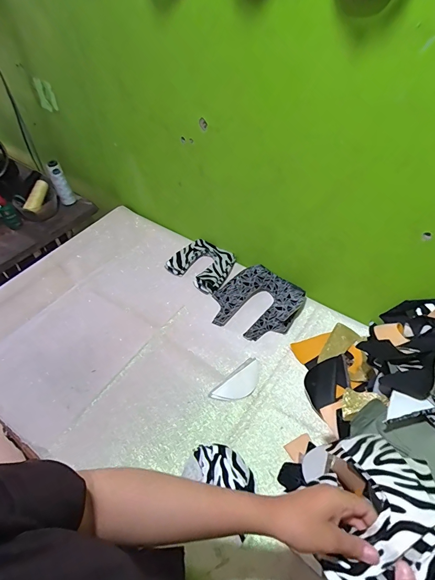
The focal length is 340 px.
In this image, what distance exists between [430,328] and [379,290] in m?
0.128

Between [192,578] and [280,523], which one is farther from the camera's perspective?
[192,578]

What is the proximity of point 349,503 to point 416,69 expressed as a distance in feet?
1.695

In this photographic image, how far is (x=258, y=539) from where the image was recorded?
52.3 centimetres

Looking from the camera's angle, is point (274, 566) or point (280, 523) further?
point (274, 566)

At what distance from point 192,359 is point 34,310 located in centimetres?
42.1

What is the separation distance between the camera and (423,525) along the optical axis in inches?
13.45

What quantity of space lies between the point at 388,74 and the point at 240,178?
0.363 metres

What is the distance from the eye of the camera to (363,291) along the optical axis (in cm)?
71.7

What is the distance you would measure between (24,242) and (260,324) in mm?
764

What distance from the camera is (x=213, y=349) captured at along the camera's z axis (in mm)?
742

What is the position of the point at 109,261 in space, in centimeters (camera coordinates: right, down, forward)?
(-29.3, -7.8, 93.5)

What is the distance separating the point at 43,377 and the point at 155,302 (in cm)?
29.0

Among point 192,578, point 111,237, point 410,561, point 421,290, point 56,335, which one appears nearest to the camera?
point 410,561

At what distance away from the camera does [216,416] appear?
2.122 ft

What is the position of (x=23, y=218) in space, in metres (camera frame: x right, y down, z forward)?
(-0.597, -0.220, 1.060)

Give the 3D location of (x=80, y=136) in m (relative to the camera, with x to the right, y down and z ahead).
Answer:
(-0.435, -0.488, 1.096)

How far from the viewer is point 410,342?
58.6 centimetres

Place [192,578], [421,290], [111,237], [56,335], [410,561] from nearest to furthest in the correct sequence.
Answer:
[410,561], [192,578], [421,290], [56,335], [111,237]

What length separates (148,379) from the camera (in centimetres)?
69.9

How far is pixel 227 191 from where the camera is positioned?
82.5 cm

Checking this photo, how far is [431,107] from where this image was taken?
1.459ft

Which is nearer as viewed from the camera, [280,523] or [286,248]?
[280,523]
